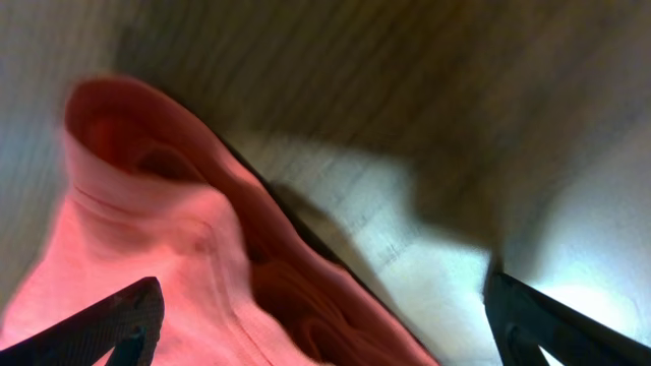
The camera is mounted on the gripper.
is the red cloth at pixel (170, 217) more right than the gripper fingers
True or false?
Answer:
false
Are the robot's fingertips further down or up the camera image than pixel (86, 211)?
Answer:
down
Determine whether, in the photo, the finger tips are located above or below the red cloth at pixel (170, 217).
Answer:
below
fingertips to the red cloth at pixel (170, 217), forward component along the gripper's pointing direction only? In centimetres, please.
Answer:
1.9
